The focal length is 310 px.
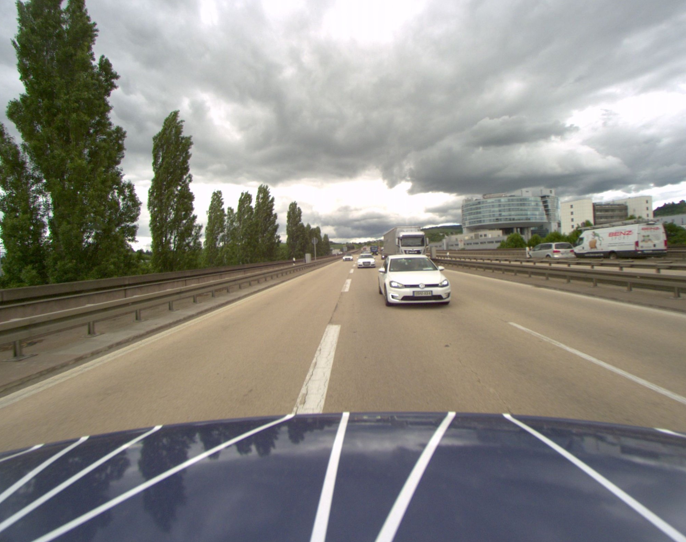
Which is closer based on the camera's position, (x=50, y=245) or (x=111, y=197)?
(x=50, y=245)

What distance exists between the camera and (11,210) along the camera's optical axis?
16910mm

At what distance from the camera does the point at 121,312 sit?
6729 mm

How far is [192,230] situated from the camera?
95.7ft

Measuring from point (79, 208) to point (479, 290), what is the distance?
69.1ft

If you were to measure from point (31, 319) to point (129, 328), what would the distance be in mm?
1724

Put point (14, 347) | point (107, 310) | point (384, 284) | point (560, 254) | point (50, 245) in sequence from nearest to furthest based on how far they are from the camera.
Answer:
point (14, 347)
point (107, 310)
point (384, 284)
point (50, 245)
point (560, 254)

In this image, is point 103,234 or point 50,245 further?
point 103,234

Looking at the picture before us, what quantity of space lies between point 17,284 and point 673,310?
2695 cm

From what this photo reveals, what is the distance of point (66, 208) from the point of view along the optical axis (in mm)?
17488

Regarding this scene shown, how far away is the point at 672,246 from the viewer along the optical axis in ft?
62.2

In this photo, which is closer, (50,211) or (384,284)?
(384,284)

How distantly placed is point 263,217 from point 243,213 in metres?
9.60

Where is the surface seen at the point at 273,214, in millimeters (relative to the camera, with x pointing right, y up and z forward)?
(-12931, 10741, 58475)

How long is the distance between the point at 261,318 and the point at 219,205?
34.6 m

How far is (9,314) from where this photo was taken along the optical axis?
18.7ft

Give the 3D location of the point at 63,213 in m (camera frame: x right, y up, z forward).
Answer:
(-15.46, 3.22, 17.38)

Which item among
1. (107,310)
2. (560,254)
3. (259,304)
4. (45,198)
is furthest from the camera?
(560,254)

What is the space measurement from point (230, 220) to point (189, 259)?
12606 mm

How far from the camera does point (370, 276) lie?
21188 mm

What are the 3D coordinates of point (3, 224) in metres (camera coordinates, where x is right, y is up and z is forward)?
(-18.46, 2.57, 17.18)

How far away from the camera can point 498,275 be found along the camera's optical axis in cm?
1694

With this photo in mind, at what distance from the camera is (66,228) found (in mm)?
16997
